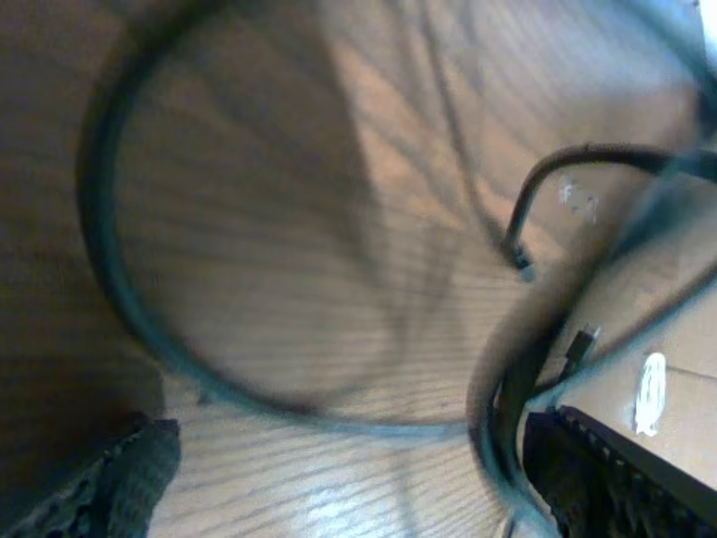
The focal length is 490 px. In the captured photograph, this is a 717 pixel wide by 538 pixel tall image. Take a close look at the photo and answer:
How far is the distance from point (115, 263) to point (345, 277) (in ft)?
0.21

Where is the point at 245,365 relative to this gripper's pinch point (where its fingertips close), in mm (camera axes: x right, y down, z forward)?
(-24, -11, 21)

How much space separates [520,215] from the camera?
0.754 ft

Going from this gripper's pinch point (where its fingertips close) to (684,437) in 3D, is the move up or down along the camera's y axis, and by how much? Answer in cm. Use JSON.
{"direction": "down", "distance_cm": 18.7}

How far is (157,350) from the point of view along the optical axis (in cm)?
9.8

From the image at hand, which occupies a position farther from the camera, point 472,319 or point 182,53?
point 472,319

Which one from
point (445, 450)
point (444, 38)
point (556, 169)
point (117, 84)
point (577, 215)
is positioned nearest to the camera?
point (117, 84)

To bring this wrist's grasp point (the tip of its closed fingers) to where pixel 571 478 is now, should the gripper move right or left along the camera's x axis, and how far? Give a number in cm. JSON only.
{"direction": "right", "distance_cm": 3.8}

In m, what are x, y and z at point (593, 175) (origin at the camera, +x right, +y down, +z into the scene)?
(0.148, -0.059, 0.309)

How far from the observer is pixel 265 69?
0.355 feet

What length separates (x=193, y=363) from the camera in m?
0.10

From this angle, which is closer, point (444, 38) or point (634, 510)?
point (634, 510)

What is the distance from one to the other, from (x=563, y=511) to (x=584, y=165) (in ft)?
0.83

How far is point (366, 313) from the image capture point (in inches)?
5.91

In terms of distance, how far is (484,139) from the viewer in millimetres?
193

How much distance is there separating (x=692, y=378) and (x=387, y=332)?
2.174 feet

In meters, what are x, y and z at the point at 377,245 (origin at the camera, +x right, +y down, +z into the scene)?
(0.006, -0.007, 0.149)

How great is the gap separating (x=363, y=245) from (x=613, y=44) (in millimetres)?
262

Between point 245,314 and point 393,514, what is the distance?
11.2 cm

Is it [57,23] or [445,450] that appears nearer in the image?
[57,23]

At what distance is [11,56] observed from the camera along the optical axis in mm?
72

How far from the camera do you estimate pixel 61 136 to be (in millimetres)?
79

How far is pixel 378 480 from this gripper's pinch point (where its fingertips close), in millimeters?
84

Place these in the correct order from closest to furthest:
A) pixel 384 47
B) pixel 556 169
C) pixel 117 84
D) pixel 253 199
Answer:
pixel 117 84 → pixel 253 199 → pixel 384 47 → pixel 556 169

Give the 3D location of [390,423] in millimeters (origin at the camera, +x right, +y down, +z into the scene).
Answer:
(11, 54, 169)

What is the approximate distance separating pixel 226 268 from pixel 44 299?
3.7 cm

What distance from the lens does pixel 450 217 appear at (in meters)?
0.18
